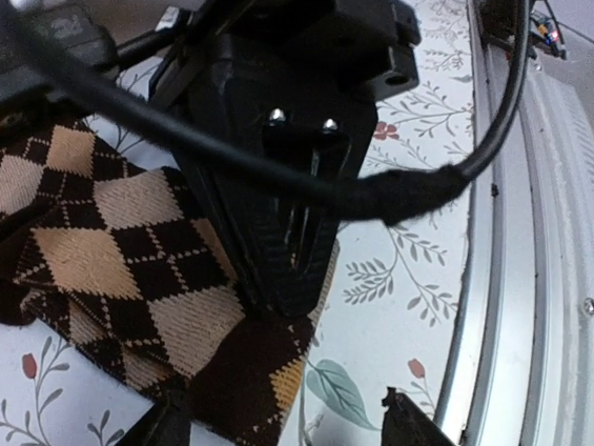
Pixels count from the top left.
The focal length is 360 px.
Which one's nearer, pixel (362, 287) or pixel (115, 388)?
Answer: pixel (115, 388)
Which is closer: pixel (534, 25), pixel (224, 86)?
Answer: pixel (224, 86)
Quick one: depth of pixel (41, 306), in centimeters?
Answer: 11.5 cm
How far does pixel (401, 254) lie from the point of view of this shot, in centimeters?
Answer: 15.7 cm
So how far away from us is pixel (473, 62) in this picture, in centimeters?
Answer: 28.4 cm
